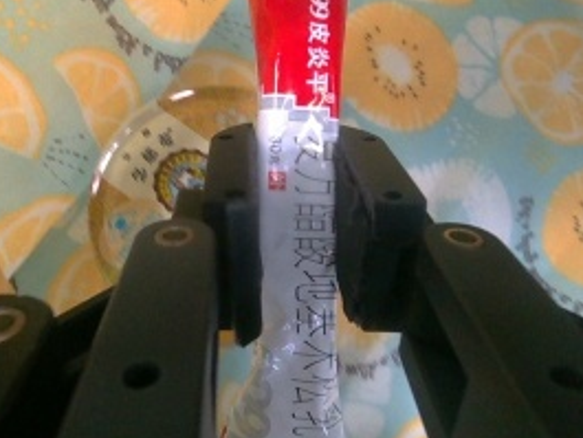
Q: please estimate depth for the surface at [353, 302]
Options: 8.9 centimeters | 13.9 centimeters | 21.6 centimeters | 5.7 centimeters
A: 8.9 centimeters
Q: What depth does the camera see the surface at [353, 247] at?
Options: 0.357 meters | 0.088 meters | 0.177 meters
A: 0.088 meters
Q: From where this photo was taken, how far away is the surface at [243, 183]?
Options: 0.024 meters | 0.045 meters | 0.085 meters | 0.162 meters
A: 0.085 meters
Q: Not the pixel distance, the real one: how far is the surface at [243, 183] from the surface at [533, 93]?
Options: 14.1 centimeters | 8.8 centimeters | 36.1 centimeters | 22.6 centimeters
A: 14.1 centimeters
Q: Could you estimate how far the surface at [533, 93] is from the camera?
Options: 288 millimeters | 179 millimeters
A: 179 millimeters
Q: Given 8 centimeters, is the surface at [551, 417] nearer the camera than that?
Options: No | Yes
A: Yes
